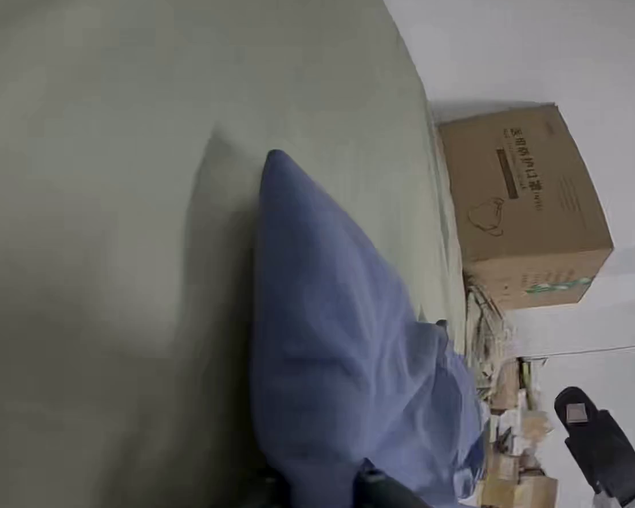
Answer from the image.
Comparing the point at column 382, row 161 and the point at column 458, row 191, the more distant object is the point at column 458, row 191.
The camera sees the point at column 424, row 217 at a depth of 15.3 inches.
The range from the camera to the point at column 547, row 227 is 32.4 inches.
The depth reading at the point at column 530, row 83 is 35.8 inches.
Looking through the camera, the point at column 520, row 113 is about 40.1 inches away.
